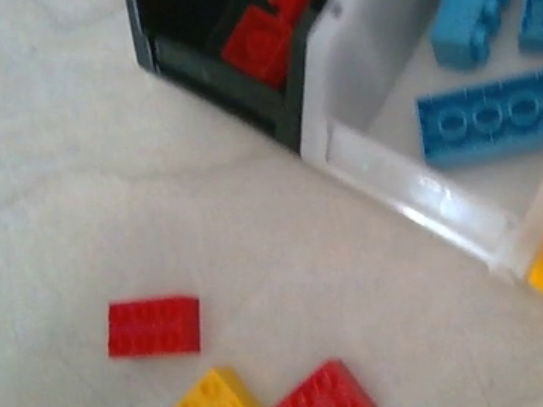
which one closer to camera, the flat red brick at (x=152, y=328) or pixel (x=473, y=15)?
pixel (x=473, y=15)

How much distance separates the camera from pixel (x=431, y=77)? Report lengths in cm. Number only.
30.7

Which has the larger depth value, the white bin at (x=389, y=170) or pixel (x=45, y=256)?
pixel (x=45, y=256)

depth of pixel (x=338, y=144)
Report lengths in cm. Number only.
27.6

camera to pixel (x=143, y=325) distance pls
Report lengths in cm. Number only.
32.6

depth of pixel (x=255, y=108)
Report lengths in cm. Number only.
30.5

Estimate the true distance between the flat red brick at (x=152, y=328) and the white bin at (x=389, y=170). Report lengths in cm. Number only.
15.6

